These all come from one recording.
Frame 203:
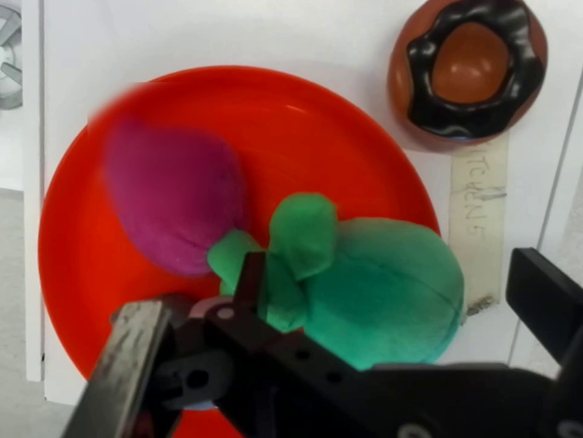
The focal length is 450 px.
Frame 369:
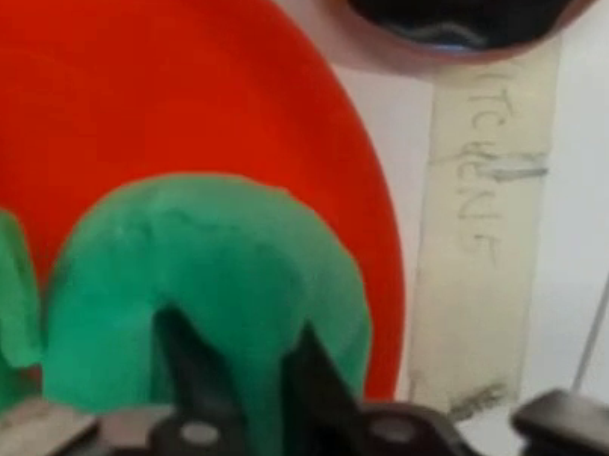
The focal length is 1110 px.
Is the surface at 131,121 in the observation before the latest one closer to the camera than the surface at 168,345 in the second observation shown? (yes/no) No
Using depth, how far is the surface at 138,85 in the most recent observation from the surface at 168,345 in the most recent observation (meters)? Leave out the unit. 0.101
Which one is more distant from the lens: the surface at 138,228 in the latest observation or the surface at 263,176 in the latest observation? surface at 263,176 in the latest observation
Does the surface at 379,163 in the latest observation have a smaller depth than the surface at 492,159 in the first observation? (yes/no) No
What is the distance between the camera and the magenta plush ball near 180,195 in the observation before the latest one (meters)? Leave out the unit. 0.173
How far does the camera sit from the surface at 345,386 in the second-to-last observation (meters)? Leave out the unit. 0.081
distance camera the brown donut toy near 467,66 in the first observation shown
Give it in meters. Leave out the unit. 0.168
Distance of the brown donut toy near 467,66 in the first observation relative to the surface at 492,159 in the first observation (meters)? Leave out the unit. 0.051
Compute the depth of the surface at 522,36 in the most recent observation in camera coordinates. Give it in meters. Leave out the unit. 0.227
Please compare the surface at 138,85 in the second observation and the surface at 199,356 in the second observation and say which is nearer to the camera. surface at 199,356 in the second observation
